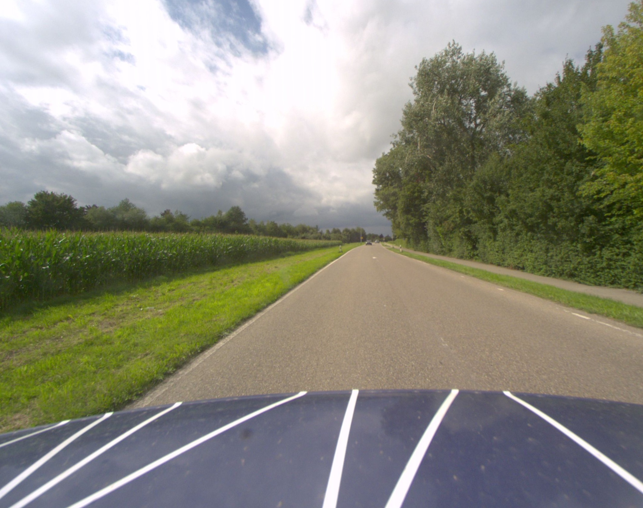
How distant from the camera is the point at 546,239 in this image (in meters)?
13.3

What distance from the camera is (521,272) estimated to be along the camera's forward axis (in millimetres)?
15618

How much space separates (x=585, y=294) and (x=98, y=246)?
57.5ft

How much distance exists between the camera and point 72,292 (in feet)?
33.4

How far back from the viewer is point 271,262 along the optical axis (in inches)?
886

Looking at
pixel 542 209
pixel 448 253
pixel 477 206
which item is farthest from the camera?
pixel 448 253

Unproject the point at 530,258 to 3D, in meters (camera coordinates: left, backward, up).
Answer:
(-11.75, -15.15, -0.29)

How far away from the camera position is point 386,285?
10.3 m

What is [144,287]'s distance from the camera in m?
11.4

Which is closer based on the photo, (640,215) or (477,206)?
(640,215)

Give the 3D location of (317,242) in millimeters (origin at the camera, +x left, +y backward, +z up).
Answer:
(275, -55336, 2121)

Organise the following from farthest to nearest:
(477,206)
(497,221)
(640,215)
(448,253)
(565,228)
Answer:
1. (448,253)
2. (477,206)
3. (497,221)
4. (565,228)
5. (640,215)

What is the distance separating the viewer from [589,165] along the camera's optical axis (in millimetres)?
11483

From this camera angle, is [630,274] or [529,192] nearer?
[630,274]

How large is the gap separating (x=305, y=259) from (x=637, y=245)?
2177 centimetres

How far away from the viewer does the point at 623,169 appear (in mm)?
8591

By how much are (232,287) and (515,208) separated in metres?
13.7

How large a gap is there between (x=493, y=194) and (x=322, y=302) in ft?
56.0

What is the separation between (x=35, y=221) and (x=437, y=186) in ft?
254

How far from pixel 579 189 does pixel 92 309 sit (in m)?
18.1

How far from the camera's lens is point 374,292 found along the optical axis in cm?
908

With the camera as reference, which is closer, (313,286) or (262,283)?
(313,286)

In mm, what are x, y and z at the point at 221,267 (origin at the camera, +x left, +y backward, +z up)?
(6164, -19891, -819)
